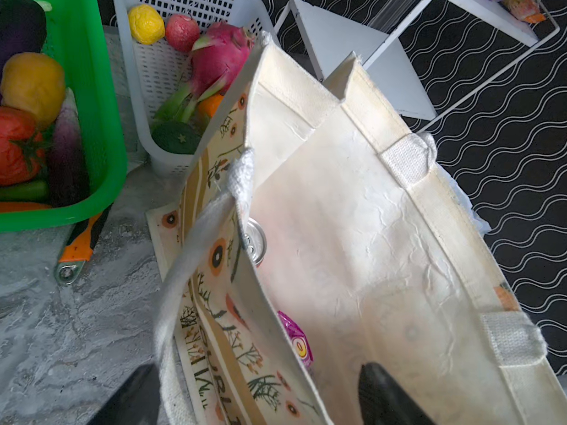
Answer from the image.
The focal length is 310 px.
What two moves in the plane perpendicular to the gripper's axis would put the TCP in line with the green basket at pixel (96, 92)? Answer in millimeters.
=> The sideways and vertical offset from the gripper's axis to the green basket at pixel (96, 92) is 186 millimeters to the left and 39 millimeters up.
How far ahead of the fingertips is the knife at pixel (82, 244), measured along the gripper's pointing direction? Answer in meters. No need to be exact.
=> The knife at pixel (82, 244) is 0.24 meters ahead.
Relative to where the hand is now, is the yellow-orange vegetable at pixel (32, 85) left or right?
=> Easy: left.
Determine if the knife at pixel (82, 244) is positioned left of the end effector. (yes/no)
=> yes
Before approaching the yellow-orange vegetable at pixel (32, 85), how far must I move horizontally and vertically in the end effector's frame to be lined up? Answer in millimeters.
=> The alignment correction needed for the yellow-orange vegetable at pixel (32, 85) in the tool frame is 248 millimeters to the left and 48 millimeters up.
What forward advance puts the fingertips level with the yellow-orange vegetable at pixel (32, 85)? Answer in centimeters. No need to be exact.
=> Looks like 30 centimeters.
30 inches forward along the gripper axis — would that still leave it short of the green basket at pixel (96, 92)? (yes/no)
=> no
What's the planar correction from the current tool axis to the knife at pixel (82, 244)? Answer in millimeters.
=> To line the gripper up with the knife at pixel (82, 244) in its own frame, it should move 201 millimeters to the left and 106 millimeters down.
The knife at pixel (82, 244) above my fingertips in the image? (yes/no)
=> Yes.
